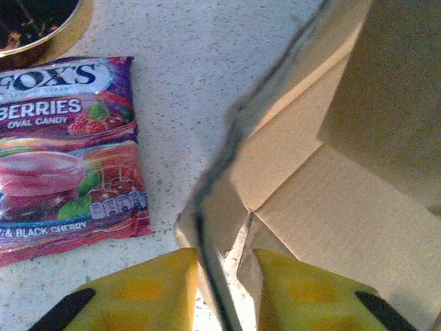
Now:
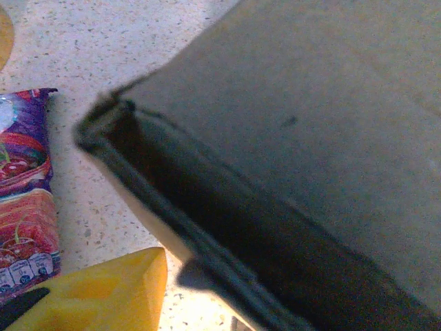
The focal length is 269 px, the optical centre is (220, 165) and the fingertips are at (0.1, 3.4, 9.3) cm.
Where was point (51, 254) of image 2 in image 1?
[143, 193]
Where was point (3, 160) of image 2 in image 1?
[105, 114]
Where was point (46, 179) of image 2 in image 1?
[134, 134]
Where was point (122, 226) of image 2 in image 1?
[187, 180]
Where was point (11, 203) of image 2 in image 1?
[112, 150]
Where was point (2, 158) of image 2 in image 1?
[104, 112]
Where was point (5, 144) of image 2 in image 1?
[105, 101]
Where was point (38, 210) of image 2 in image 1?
[133, 158]
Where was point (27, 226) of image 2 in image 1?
[127, 169]
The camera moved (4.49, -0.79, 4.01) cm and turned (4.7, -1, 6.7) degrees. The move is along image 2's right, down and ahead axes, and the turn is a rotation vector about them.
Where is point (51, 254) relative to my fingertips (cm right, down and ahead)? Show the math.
Match in image 1: (143, 193)
Lens distortion: small
Corrected for the turn = (143, 193) rotated by (-4.7, 1, -6.7) degrees = (152, 224)
Parallax in x = 152 - 51 = 101 px
Pixels from centre = 152 - 220 = -68 px
Depth = (focal length * move right - pixels from centre * move ahead) / parallax = (269 * 4.49 - (-68) * 4.01) / 101 = (1207.81 - (-272.68)) / 101 = 1480.49 / 101 = 14.7 cm
Right of the camera ~ -9.4 cm
Down from the camera ~ 5.0 cm
Offset = (right, down, depth) - fingertips = (-9.4, 5.0, 14.7) - (0.1, 3.4, 9.3) = (-9.5, 1.6, 5.4) cm
Between the fingers? no
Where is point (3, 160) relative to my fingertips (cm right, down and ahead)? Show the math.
Match in image 1: (105, 114)
Lens distortion: small
Corrected for the turn = (105, 114) rotated by (-4.7, 1, -6.7) degrees = (108, 150)
Parallax in x = 108 - 3 = 105 px
Pixels from centre = 108 - 220 = -112 px
Depth = (focal length * move right - pixels from centre * move ahead) / parallax = (269 * 4.49 - (-112) * 4.01) / 105 = (1207.81 - (-449.12)) / 105 = 1656.93 / 105 = 15.8 cm
Right of the camera ~ -12.9 cm
Down from the camera ~ -0.3 cm
Offset = (right, down, depth) - fingertips = (-12.9, -0.3, 15.8) - (0.1, 3.4, 9.3) = (-13.0, -3.7, 6.5) cm
Between the fingers? no
